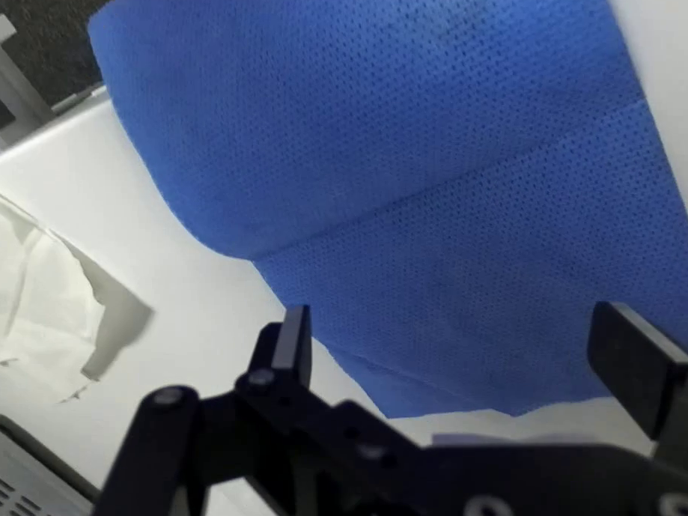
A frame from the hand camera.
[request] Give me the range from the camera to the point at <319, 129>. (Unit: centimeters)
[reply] The point at <319, 129> sits about 25.1 centimeters away.
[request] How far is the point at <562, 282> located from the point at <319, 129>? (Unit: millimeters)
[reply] Best guess: 162 millimeters.
